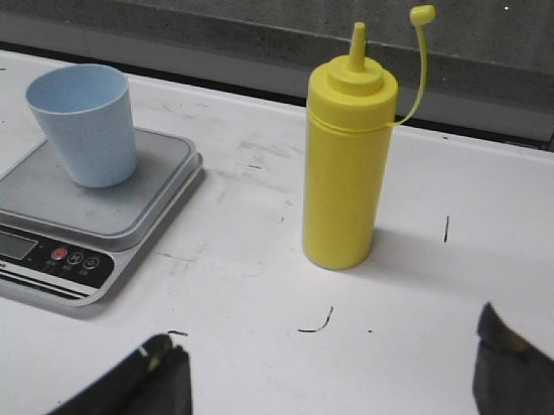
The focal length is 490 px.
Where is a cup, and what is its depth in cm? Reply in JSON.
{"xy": [82, 131], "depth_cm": 38.0}
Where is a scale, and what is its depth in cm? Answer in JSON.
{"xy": [75, 241], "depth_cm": 41.0}
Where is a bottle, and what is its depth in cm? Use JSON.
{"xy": [353, 96], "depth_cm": 32.5}
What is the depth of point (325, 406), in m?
0.35
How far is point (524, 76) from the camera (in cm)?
51.7
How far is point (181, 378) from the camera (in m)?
0.11
